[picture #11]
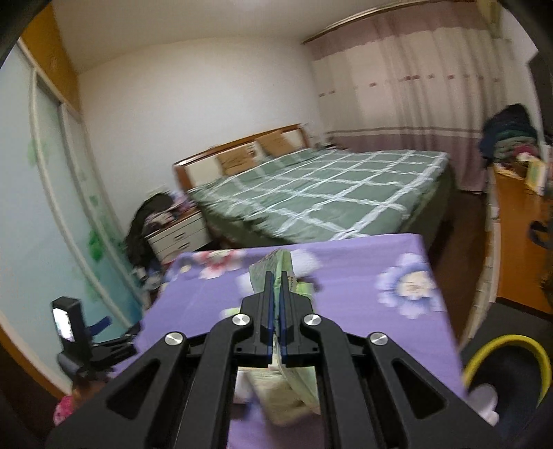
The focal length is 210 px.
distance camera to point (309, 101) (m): 2.96
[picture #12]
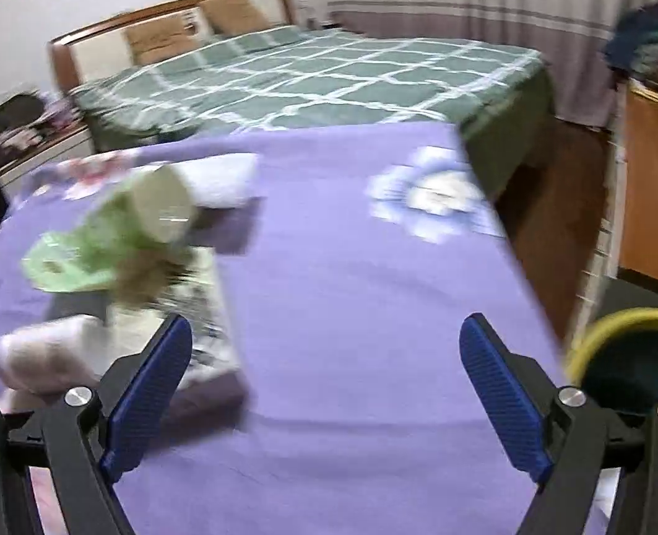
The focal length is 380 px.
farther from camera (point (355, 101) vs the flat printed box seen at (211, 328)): point (355, 101)
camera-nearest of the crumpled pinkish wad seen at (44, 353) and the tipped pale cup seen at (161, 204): crumpled pinkish wad
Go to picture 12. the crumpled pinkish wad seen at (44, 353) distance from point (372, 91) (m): 1.17
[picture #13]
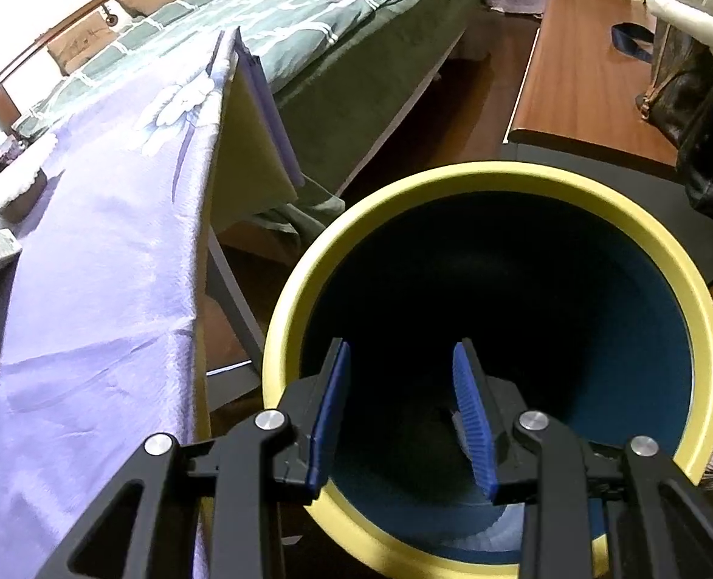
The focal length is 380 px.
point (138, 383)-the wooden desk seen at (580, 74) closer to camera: point (138, 383)
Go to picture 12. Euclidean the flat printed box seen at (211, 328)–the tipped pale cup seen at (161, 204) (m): 0.09
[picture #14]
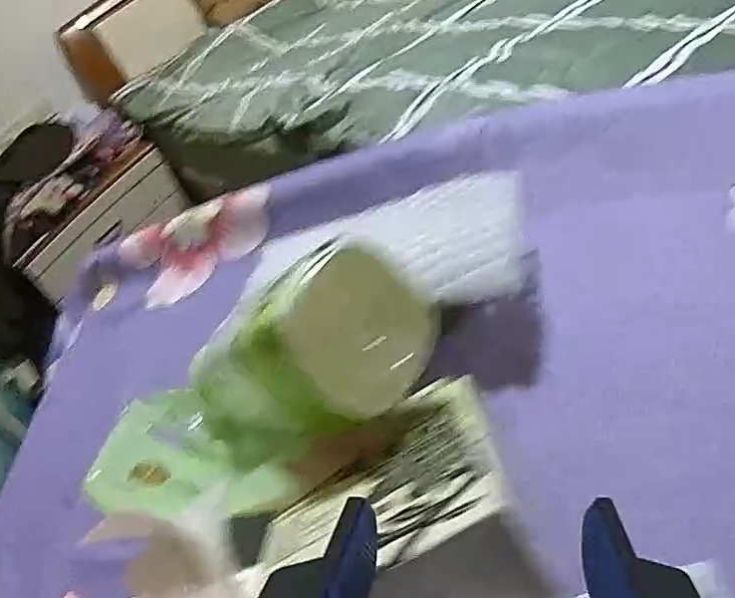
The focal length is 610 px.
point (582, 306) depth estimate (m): 0.26
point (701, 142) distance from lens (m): 0.30
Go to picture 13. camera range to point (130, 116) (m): 0.29
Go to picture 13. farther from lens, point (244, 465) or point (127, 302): point (127, 302)
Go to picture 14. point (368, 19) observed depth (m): 1.58
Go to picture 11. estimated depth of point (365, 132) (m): 2.74
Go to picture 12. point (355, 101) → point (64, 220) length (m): 0.91
